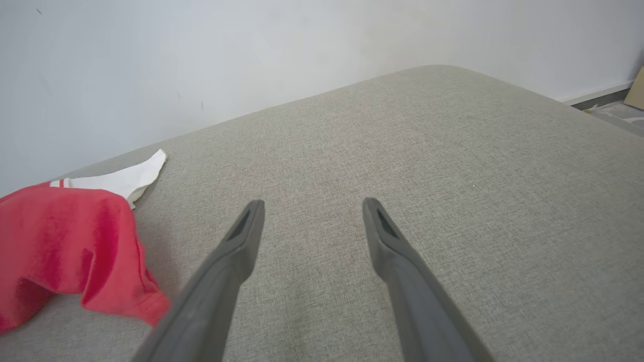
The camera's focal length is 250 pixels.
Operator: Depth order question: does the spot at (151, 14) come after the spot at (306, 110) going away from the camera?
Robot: yes
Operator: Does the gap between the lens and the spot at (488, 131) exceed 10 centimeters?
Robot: yes
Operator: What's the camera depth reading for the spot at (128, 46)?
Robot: approx. 45.5 centimeters
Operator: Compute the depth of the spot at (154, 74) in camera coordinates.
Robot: approx. 49.1 centimeters
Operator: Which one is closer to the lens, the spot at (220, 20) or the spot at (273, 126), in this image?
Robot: the spot at (273, 126)
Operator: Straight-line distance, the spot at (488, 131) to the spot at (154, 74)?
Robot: approx. 59.6 centimeters
